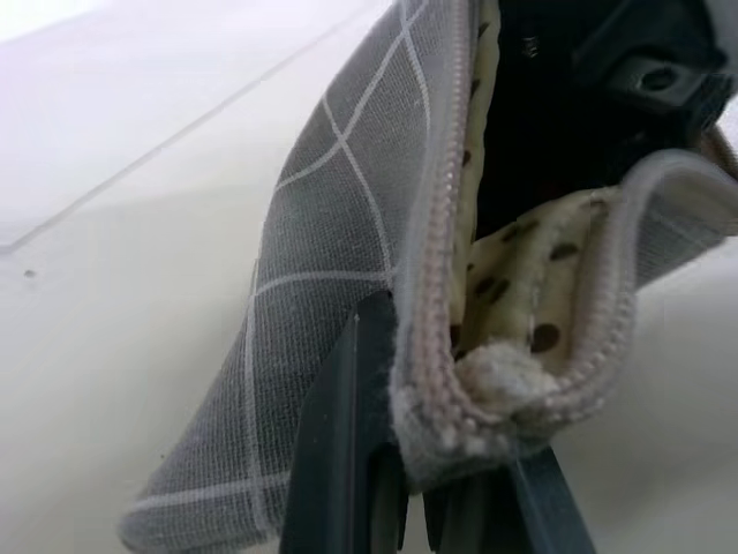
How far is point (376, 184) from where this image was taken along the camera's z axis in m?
0.108

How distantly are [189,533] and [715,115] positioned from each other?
0.130 meters

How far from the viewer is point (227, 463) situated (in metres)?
0.079

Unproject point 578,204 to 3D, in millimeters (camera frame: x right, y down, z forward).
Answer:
(32, -11, 69)

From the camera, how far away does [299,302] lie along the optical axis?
0.097m

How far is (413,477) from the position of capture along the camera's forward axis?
2.42 inches

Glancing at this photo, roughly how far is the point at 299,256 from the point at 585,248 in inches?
2.51

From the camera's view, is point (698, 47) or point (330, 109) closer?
point (698, 47)

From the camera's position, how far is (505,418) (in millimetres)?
56

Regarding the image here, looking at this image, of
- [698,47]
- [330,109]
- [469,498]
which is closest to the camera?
[469,498]

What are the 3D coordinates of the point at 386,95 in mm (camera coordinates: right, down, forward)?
(4, -45, 111)

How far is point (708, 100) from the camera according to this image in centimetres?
8.9

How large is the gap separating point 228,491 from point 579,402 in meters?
0.058

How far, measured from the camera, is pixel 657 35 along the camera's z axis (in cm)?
8.8

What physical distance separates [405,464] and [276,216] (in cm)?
8.6

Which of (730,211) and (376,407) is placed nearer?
(376,407)

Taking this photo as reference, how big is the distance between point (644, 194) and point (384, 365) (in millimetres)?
51

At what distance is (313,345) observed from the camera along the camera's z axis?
0.296ft

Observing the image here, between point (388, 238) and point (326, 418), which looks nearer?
point (326, 418)

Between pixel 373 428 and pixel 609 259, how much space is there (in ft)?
0.129

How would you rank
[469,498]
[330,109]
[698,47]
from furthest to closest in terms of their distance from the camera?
[330,109]
[698,47]
[469,498]

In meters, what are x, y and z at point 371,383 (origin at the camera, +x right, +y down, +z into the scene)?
(0.000, 0.015, 0.064)

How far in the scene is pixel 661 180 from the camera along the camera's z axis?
0.079m
